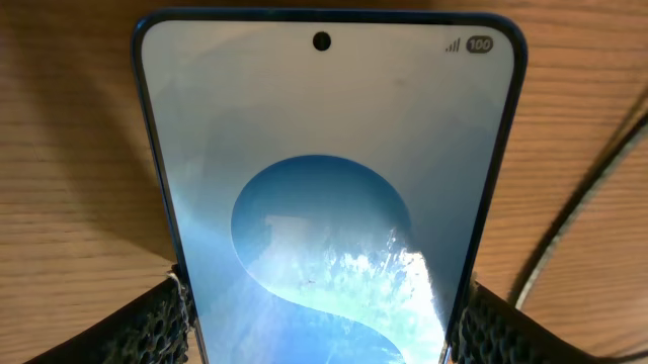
I'd like the distance from the camera to the spot at x=249, y=263. 8.5 cm
Measure how far the spot at x=181, y=313 and the spot at x=385, y=225 are from each other. 6.3 cm
I'd like to know the distance between the spot at x=263, y=269 and the spot at x=214, y=81. 4.8 cm
Give me the range from the camera to the spot at x=385, y=225. 8.1 cm
Which is more close to camera, the spot at x=214, y=81 or the spot at x=181, y=313? the spot at x=214, y=81
Estimate the camera's range to the spot at x=152, y=24. 6.3 cm
Measure the straight-line distance from the spot at x=152, y=24 to the spot at x=249, y=263. 5.8 cm
Give me the depth of the spot at x=263, y=269. 8.6 cm
